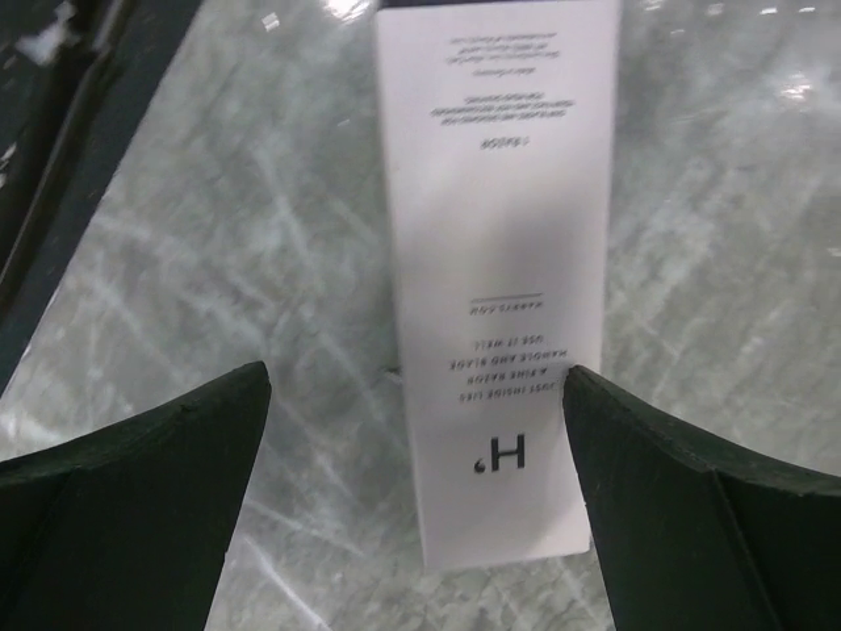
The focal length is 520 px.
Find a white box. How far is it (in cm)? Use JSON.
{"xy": [497, 91], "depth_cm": 12.0}
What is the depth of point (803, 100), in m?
0.155
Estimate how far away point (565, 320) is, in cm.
14.2
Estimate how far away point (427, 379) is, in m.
0.147
